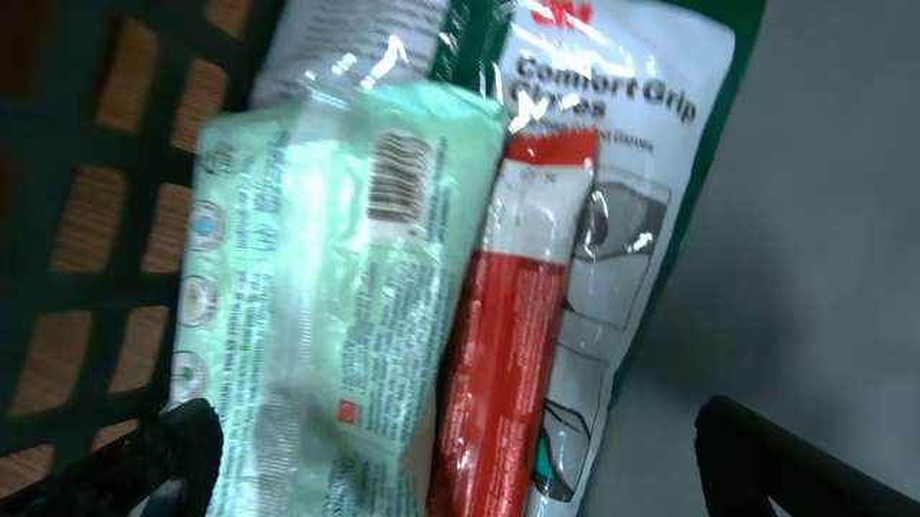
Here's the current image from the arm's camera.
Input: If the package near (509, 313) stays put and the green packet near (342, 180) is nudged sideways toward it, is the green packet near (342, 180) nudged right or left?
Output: right
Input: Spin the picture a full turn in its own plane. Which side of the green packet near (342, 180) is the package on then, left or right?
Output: right
